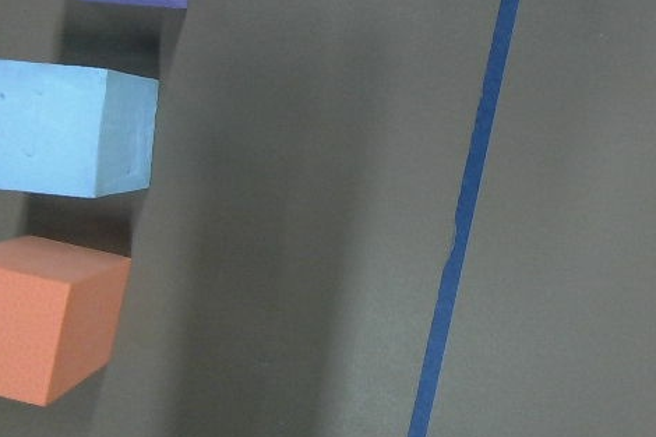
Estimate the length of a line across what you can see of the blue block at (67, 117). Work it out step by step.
Actual size ≈ 6.2 cm
Opposite edges: (61, 196), (72, 66)
Size in pixels = √((72 − 61)² + (196 − 66)²) = 130 px
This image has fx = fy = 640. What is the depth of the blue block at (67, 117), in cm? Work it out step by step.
Depth = focal length × actual size / size in pixels = 640 × 6.2 / 130 = 30.5 cm
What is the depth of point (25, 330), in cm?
30.1
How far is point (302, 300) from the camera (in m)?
0.366
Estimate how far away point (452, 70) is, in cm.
36.5
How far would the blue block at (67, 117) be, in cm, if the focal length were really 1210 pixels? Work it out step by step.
Depth = focal length × actual size / size in pixels = 1210 × 6.2 / 130 = 57.7 cm
